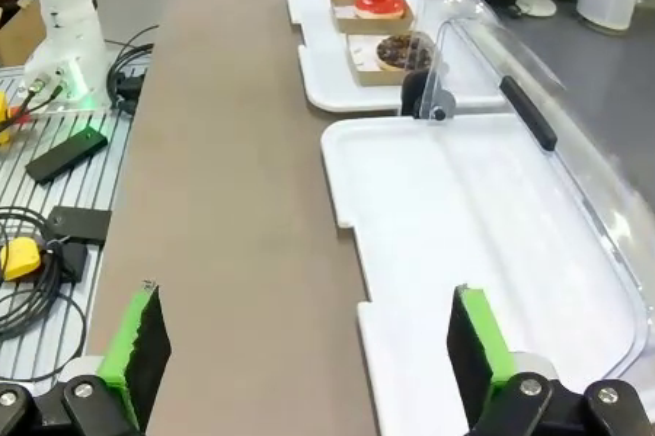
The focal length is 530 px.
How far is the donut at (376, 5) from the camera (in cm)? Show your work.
True size ≈ 9.1 cm
Edges: (355, 5), (403, 5)
Size in the image = 403 - 355 = 48 px
Distance = focal length × true size / size in the image = 530 × 9.1 / 48 = 100.5 cm
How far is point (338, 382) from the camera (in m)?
0.44
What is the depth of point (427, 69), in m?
0.69
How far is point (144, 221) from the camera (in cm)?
59.1
